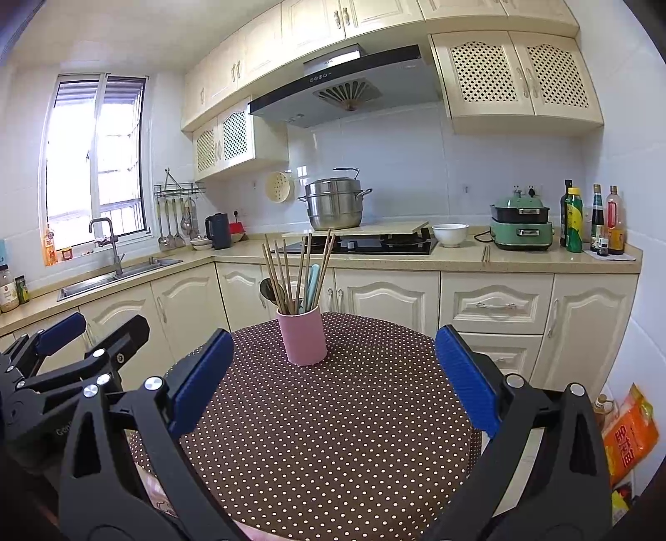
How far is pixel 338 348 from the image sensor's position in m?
0.51

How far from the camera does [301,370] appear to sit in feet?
1.45

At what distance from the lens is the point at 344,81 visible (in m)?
0.94

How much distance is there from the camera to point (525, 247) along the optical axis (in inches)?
29.39

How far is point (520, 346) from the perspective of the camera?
0.69m

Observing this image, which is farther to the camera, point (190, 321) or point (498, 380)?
point (190, 321)

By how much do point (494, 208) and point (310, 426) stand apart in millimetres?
967

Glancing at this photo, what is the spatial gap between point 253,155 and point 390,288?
113.8cm

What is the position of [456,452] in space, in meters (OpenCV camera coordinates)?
(0.145, 0.235, 0.215)

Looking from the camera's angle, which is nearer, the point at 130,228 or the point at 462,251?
the point at 462,251

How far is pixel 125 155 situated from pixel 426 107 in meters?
2.08

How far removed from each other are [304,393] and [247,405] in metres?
0.10

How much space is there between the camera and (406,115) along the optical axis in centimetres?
123.4

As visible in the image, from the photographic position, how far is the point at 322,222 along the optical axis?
4.039ft

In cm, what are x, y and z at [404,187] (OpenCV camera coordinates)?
(38.6, -38.1, 134.5)

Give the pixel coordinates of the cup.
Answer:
(303,336)

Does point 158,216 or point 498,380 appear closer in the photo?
point 498,380

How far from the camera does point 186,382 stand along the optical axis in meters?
0.07
